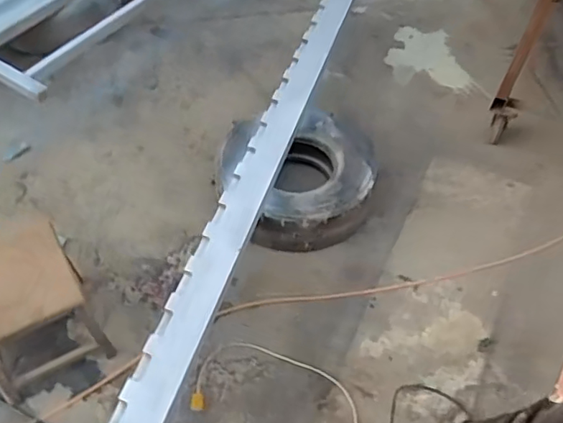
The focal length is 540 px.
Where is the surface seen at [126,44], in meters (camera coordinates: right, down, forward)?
(-0.646, -0.692, 2.231)

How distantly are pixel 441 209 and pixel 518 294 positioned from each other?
0.35 m

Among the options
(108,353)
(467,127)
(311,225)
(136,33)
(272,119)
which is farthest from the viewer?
(136,33)

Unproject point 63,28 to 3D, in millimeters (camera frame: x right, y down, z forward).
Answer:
(-879, -737, 2143)

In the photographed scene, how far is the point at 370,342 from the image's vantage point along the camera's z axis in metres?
1.48

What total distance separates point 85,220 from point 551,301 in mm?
1392

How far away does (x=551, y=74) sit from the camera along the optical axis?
2145 millimetres

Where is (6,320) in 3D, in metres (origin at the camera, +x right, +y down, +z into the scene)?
(-0.617, 0.244, 1.150)

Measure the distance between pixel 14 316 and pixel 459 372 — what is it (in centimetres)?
110.8

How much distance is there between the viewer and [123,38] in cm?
225.9

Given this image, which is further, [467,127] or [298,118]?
[467,127]

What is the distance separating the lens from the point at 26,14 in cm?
205.5

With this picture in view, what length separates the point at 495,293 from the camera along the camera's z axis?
61.43 inches

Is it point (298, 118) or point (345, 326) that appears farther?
point (298, 118)

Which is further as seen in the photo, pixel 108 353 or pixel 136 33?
pixel 136 33

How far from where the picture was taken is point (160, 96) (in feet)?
6.75

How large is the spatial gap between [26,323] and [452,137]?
1.57 metres

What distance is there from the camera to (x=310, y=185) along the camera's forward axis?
5.873 ft

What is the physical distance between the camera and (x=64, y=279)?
1.23 meters

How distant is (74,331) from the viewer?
1432 millimetres

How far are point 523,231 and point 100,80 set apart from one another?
1588 mm

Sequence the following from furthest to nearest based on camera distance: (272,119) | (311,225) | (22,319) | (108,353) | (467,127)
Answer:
(467,127) → (272,119) → (311,225) → (108,353) → (22,319)

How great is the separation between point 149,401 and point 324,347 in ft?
1.69
